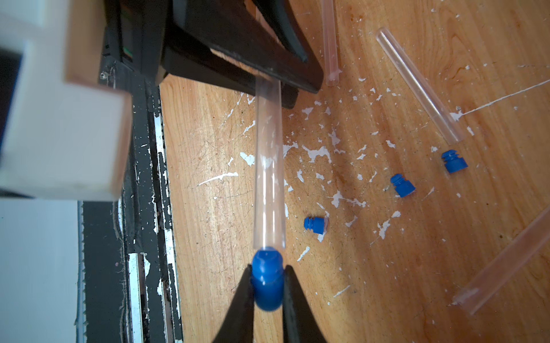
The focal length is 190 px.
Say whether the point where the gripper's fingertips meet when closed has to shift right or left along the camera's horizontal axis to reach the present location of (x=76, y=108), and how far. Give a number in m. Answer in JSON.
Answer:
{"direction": "left", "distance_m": 0.056}

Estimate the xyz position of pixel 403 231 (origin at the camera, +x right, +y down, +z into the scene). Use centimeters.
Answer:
(14.3, 6.4, 20.4)

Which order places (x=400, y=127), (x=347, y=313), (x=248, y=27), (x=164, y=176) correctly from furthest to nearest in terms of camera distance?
(x=164, y=176) → (x=400, y=127) → (x=347, y=313) → (x=248, y=27)

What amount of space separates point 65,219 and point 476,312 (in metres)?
0.477

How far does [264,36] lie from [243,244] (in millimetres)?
195

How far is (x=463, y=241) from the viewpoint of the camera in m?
0.197

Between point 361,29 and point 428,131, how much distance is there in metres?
0.143

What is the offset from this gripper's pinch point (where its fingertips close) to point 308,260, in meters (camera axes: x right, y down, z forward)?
(0.043, 0.045, 0.115)

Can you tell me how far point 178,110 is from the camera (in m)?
0.257

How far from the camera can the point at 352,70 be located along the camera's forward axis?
23.8 cm

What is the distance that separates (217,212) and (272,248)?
0.156 metres

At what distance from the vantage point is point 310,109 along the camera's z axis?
236 millimetres

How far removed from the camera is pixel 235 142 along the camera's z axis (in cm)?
24.1

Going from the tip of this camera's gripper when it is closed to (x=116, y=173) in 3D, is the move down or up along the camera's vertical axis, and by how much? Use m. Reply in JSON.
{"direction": "up", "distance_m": 0.049}

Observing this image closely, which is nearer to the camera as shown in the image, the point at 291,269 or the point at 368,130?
the point at 291,269

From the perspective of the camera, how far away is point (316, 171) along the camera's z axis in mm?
224

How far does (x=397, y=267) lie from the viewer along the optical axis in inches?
7.87

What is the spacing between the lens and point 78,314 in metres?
0.231

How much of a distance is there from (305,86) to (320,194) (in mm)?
138

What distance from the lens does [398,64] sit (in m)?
0.231

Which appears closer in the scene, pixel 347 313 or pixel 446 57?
pixel 347 313

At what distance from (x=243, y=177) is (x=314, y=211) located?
0.091 meters

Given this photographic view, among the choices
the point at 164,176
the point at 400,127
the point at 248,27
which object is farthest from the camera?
the point at 164,176

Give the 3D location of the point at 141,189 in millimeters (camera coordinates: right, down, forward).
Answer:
(-164, 26, 248)

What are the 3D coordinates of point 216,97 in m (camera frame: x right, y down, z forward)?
(-0.069, -0.085, 0.254)

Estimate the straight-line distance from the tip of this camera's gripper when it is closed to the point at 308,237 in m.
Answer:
0.129

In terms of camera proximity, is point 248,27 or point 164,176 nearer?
point 248,27
